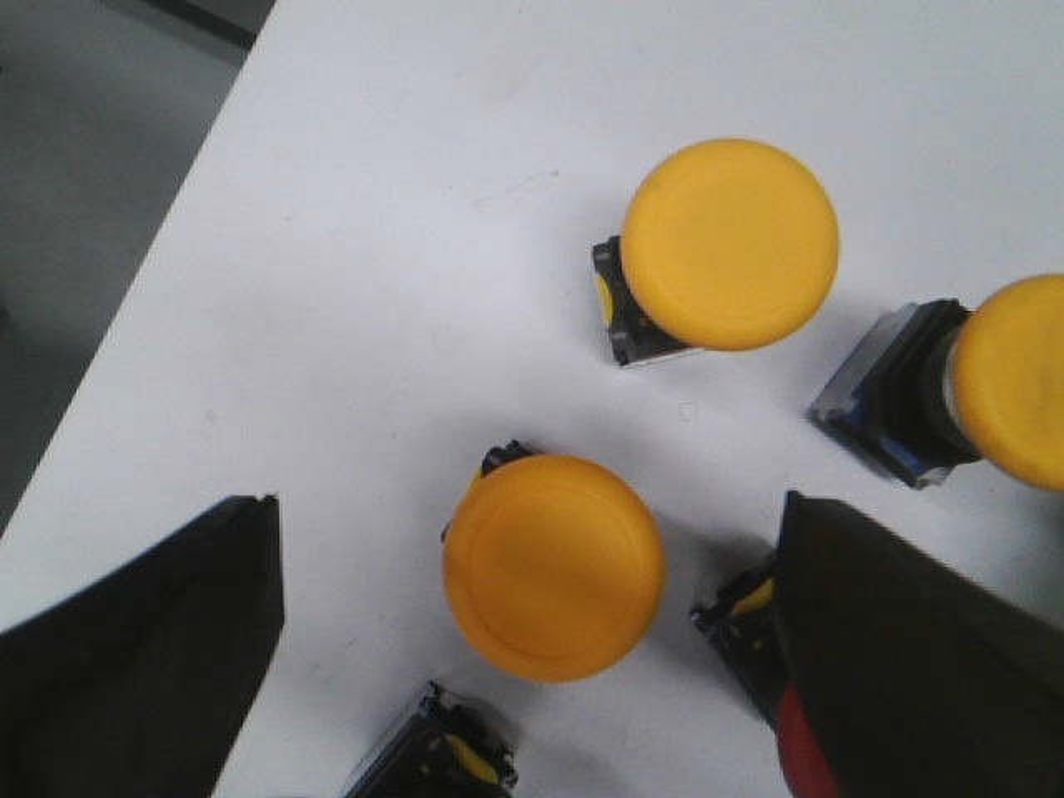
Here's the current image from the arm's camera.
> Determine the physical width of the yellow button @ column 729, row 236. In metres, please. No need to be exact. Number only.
0.04
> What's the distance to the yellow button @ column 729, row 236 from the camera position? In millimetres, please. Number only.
147
